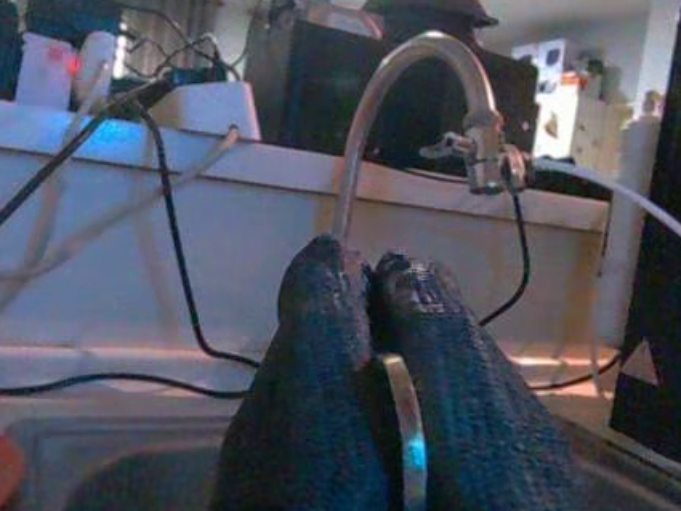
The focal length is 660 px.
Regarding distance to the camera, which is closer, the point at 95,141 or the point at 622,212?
the point at 95,141

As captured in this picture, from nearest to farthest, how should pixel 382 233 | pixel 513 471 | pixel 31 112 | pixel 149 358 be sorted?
1. pixel 513 471
2. pixel 31 112
3. pixel 149 358
4. pixel 382 233

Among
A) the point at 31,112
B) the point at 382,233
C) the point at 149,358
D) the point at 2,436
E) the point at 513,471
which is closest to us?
the point at 513,471

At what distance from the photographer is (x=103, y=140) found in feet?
1.678

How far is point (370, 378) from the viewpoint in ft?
0.221

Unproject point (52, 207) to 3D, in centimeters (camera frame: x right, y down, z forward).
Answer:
(-23.8, -3.9, 51.4)

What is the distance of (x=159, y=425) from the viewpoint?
1.666 feet

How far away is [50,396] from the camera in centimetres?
52.2

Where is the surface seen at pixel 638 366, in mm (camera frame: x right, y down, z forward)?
(296, 111, 659)

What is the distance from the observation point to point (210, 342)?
0.599 meters

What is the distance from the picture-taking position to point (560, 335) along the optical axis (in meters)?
0.814

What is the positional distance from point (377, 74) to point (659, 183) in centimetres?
31.7

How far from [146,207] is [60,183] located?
7.4 centimetres

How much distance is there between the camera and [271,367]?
69 millimetres

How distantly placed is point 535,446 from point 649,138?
2.276ft

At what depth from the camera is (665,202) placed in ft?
2.104

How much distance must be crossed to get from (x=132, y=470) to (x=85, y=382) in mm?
112

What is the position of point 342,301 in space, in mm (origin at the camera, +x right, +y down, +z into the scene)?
(0, 6, 78)

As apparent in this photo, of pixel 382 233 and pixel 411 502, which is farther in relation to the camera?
pixel 382 233

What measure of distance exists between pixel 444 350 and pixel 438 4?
78.6 cm

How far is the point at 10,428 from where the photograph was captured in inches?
18.02

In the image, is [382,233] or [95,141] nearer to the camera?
[95,141]

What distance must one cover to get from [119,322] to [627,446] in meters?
0.501
